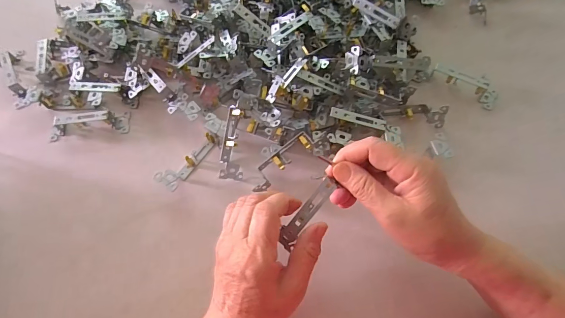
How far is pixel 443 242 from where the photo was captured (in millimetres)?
268

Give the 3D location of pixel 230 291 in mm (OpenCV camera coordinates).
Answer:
(-44, 112, 284)

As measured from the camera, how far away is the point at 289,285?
28.5 cm

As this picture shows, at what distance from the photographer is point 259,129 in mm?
430

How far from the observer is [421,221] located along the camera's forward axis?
10.53 inches

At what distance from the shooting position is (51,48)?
0.500 metres

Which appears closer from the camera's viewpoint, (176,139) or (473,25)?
(176,139)

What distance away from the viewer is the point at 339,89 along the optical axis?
0.420 m

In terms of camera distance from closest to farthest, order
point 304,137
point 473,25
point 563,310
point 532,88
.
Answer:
point 563,310 < point 304,137 < point 532,88 < point 473,25

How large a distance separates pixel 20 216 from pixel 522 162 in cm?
61.8

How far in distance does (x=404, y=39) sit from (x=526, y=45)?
17.5 centimetres

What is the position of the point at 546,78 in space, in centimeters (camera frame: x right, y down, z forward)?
(34.8, -10.6, 44.3)

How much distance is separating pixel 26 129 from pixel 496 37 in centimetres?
67.3

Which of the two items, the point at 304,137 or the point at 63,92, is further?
the point at 63,92

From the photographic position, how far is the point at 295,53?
0.419 m

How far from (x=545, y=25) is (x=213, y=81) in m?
0.487

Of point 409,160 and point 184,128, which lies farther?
point 184,128

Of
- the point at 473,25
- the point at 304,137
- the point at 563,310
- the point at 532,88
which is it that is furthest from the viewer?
the point at 473,25

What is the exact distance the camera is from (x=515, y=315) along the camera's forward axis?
0.289 metres

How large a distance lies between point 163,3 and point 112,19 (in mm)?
92

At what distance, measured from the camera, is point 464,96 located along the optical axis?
0.447m

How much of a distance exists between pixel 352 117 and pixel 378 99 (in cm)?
4.3

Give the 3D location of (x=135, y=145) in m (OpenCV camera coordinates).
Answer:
(-0.195, -0.018, 0.447)
